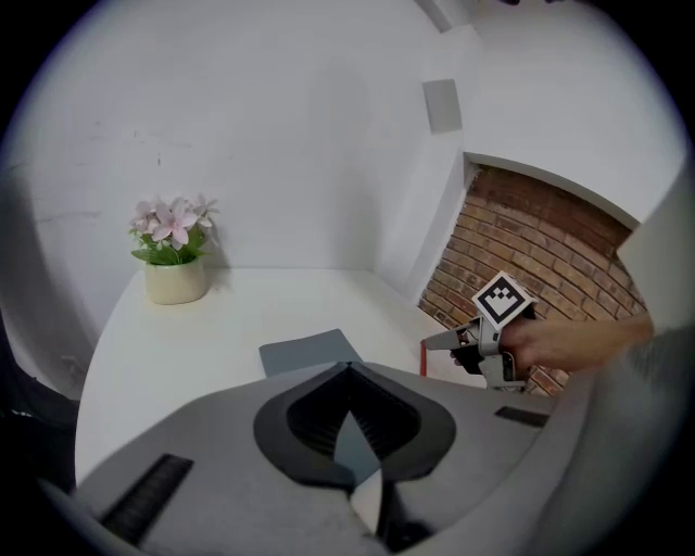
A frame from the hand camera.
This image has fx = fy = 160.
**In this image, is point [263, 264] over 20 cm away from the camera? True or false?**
True

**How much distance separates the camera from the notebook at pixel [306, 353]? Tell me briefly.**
24.5 cm or so.

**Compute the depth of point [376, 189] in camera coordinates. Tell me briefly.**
57.0 cm, roughly.

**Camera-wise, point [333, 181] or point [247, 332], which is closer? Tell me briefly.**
Point [247, 332] is nearer.

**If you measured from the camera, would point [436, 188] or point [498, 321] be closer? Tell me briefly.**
Point [498, 321] is in front.

